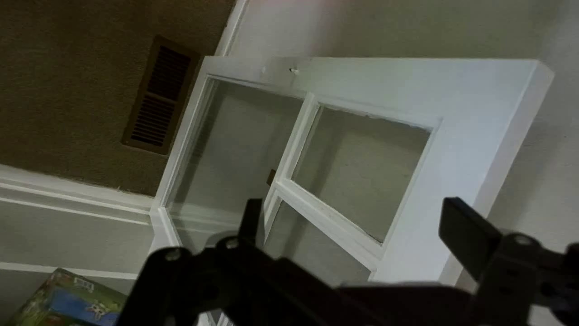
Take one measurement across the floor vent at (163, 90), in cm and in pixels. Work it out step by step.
Actual size: about 34.1 cm
Endpoints: (144, 150), (178, 44)
Size in pixels = sqrt((178 - 144)^2 + (150 - 44)^2) = 111 px
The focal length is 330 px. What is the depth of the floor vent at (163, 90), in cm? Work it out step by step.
Distance from the camera = focal length * actual size / size in pixels = 330 * 34.1 / 111 = 101.4 cm
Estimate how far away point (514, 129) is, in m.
0.227
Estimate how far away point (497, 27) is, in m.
0.346
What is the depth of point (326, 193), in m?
0.409
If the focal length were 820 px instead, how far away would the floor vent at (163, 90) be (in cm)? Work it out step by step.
Distance from the camera = focal length * actual size / size in pixels = 820 * 34.1 / 111 = 251.9 cm
